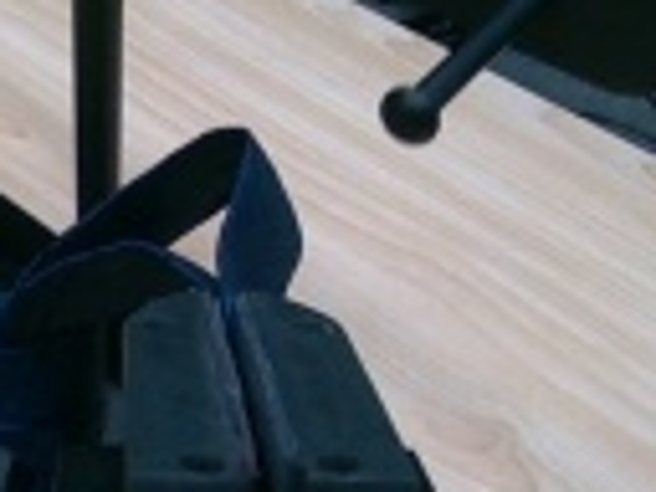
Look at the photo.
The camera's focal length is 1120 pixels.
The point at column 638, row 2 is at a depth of 0.17m.
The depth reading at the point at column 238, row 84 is 0.47m.
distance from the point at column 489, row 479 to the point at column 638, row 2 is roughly 0.19m
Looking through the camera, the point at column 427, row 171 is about 0.44m away.
